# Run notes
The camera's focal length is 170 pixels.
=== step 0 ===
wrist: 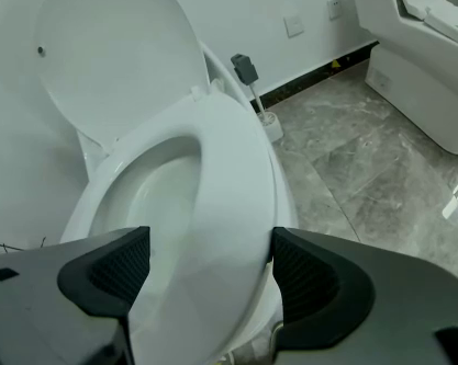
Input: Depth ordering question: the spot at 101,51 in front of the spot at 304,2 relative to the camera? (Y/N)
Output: Y
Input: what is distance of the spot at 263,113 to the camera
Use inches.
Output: Roughly 26.4 inches
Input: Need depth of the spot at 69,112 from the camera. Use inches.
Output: Roughly 10.5 inches
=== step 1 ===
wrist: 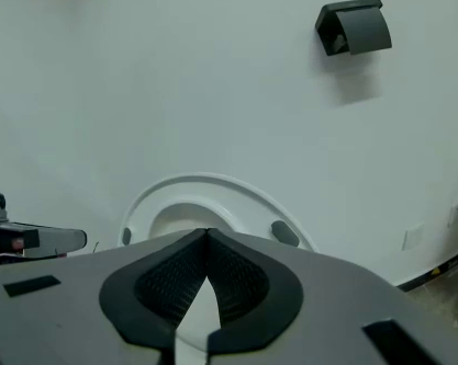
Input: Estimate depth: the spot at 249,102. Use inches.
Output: Roughly 16.8 inches
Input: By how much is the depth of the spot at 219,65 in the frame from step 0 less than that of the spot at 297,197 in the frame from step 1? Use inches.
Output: 8.9 inches
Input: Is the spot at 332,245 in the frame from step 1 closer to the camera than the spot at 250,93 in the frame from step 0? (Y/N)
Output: Y
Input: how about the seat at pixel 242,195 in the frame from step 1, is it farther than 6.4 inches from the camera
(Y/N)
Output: Y
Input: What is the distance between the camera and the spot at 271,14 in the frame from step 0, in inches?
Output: Roughly 17.0 inches
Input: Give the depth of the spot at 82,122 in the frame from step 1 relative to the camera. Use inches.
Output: Roughly 22.6 inches
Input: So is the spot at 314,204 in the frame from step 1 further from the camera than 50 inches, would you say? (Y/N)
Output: N
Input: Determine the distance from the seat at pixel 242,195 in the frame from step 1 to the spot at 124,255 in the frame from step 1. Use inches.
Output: Roughly 6.2 inches
